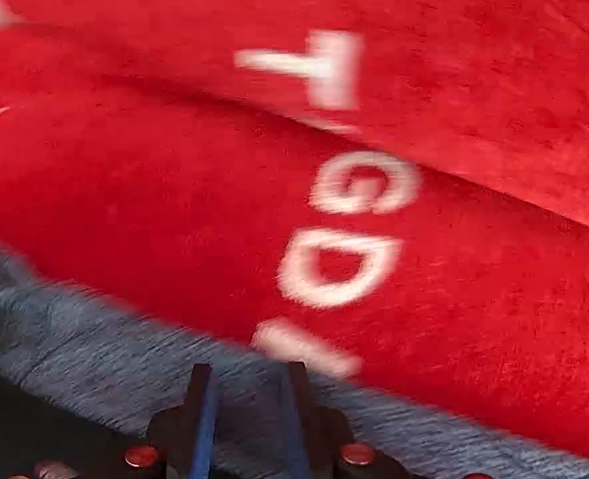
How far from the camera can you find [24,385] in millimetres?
133

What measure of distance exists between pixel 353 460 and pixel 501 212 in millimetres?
109

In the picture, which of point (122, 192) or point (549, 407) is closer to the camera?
point (549, 407)

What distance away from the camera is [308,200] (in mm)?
152

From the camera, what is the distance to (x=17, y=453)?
0.117 m

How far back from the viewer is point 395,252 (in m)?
0.142

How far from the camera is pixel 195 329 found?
0.143 meters

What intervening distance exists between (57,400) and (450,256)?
0.157 metres

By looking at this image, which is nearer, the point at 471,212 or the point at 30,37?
the point at 471,212

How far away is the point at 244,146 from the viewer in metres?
0.161

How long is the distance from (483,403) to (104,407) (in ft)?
0.444

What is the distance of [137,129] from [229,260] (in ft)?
0.246

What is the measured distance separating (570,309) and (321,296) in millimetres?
96

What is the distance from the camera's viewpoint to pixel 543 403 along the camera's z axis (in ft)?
0.394

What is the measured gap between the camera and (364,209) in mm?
148

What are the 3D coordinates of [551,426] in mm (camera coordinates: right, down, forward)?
(96, 64, 117)

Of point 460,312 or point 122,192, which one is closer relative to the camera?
point 460,312

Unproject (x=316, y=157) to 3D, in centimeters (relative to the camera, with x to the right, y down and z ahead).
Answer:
(0.9, -3.1, 15.6)

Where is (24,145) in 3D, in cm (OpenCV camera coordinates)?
(-13.5, -5.1, 17.4)

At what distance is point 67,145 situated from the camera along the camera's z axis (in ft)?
0.561
